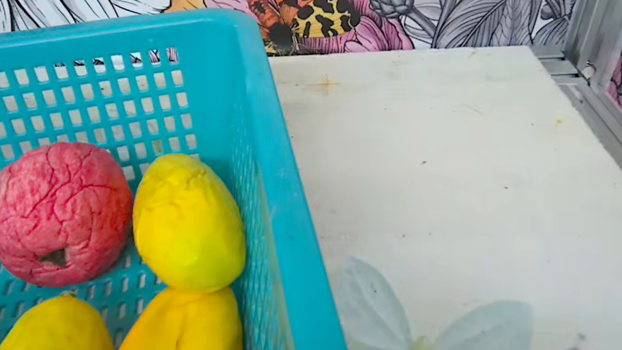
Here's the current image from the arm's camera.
how wide is the yellow oblong fruit located at x=187, y=213, more than 0.8 in? Yep.
Quick one: depth of the pink-red bumpy ball located at x=61, y=196, in inches? 8.7 in.
